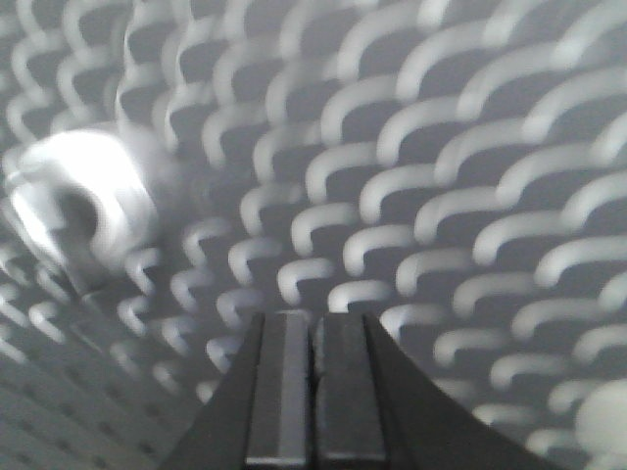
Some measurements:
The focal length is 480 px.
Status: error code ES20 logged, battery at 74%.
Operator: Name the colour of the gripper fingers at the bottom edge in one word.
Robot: Black
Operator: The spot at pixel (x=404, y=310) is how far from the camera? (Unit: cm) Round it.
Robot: Approximately 16 centimetres.
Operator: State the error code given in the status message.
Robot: The error code is ES20.
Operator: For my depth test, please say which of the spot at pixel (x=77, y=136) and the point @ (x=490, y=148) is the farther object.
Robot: Looks like the spot at pixel (x=77, y=136).
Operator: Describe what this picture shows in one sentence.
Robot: A close-up, blurry view of a grey surface covered in rows of curved, shiny marks, with a pale ring-shaped object at the left and dark gripper fingers at the bottom.
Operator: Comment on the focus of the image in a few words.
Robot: Blurry and out of focus
